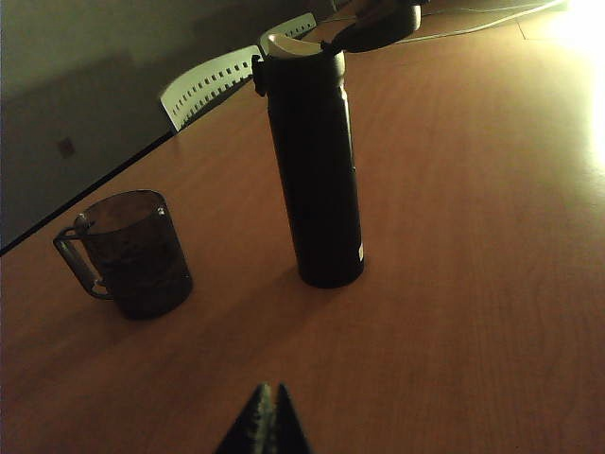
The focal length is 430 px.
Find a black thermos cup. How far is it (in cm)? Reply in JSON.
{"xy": [303, 87], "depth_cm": 30.3}
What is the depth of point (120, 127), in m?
2.846
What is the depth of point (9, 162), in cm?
217.0
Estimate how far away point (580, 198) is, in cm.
45.7
